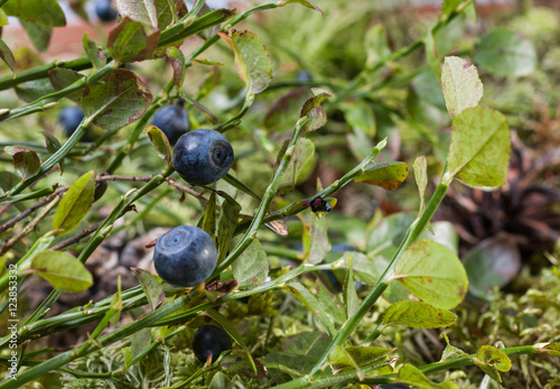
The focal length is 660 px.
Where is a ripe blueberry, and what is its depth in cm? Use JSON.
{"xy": [185, 256], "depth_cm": 8.1}
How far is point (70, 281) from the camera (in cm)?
7.5
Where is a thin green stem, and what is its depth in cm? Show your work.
Pixel: (384, 277)
Opposite edges: (315, 376), (447, 185)
Size in pixels = √((447 − 315)² + (376 − 185)²) = 232 px
Physical size ≈ 3.0 cm
Depth = focal length × physical size / size in pixels = 660 × 3.0 / 232 = 8.5 cm
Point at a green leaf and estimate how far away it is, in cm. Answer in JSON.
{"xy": [479, 148], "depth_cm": 8.0}
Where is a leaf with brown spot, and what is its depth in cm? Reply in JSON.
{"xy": [384, 175], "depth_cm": 9.5}
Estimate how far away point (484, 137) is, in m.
0.079
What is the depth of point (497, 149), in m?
0.079
